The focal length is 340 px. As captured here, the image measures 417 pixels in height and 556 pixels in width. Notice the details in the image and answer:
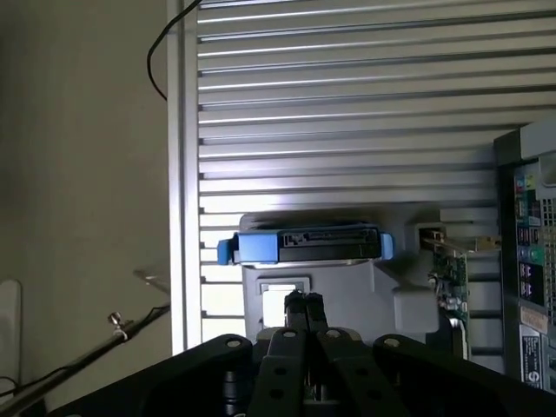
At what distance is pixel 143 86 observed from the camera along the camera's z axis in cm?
129.0

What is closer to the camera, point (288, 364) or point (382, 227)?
point (288, 364)

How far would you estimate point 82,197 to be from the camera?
1310 millimetres

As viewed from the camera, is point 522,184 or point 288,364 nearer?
point 288,364

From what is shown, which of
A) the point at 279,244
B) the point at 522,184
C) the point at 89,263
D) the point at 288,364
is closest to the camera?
the point at 288,364

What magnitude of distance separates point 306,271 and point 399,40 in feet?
0.903

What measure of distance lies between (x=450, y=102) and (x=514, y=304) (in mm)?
222

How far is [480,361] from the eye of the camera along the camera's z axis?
0.360 m

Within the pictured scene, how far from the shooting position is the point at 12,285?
1.321m

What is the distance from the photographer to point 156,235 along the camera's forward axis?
49.74 inches

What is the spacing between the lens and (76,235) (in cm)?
131.0

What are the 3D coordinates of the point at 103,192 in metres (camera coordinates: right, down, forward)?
(-0.663, -0.076, 1.299)

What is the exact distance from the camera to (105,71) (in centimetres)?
131.5

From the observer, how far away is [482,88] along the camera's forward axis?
0.365 m

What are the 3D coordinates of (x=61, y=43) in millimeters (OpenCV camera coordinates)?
(-861, -675, 1346)

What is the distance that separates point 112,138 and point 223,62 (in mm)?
1072

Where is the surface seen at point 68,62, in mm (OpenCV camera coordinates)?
(-828, -592, 1339)

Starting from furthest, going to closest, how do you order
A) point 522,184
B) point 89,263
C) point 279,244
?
point 89,263 → point 522,184 → point 279,244

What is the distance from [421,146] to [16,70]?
5.423ft

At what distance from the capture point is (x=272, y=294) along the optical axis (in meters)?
0.365

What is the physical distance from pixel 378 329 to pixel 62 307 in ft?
4.458

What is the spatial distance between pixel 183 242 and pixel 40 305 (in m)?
1.279

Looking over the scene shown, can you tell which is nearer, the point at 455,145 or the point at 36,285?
the point at 455,145
